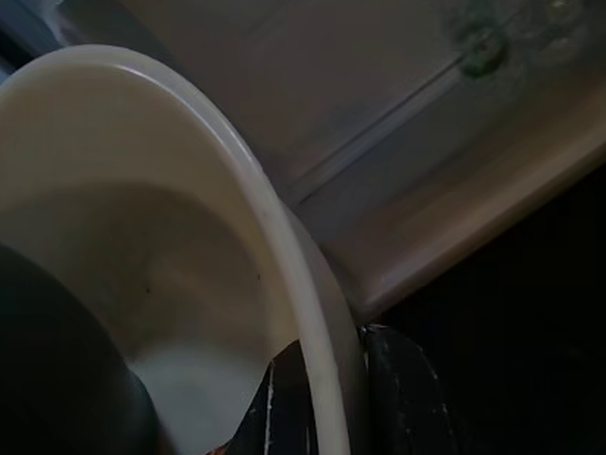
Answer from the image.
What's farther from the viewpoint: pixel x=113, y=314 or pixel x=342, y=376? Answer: pixel x=113, y=314
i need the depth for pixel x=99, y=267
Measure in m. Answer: 0.155 meters
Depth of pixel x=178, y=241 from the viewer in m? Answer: 0.144 meters
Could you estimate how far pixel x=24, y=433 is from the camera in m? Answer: 0.087 meters
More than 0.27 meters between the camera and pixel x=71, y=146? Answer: no
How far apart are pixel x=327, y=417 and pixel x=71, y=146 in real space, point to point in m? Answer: 0.094 meters
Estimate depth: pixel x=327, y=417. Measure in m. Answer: 0.071 meters
